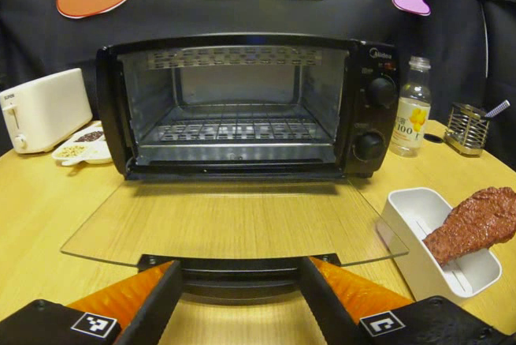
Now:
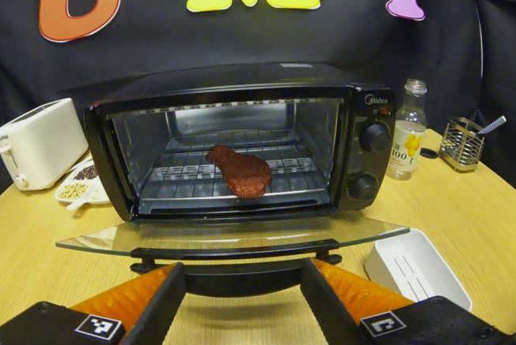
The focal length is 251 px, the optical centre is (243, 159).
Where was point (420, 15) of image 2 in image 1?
[425, 10]
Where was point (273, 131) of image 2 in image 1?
[279, 104]
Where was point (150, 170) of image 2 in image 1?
[152, 126]
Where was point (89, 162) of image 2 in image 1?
[91, 129]
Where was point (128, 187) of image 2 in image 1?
[129, 133]
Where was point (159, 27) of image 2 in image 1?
[173, 7]
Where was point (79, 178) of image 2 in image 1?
[79, 141]
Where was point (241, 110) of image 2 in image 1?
[248, 80]
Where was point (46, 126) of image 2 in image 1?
[53, 90]
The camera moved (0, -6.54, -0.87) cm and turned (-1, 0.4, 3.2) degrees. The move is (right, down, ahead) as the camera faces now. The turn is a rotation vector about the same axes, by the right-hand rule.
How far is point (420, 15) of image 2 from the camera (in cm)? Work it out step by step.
Same point in image 1: (425, 10)
Lens distortion: too large to triangulate
Depth ≈ 48.3 cm
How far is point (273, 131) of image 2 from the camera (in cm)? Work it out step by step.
Same point in image 1: (279, 104)
Lens distortion: too large to triangulate
Depth ≈ 46.3 cm
